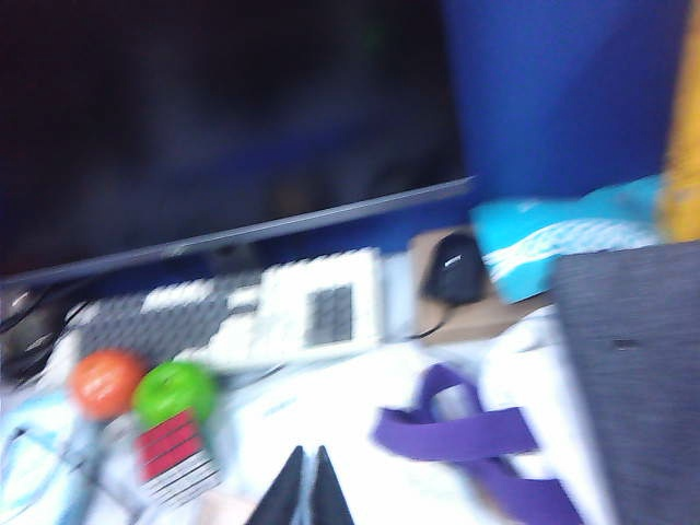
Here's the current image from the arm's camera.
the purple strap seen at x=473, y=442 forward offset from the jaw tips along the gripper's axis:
0.188 m
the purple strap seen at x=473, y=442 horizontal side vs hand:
right
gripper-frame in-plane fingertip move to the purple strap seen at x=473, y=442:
right by 0.093 m, down by 0.231 m
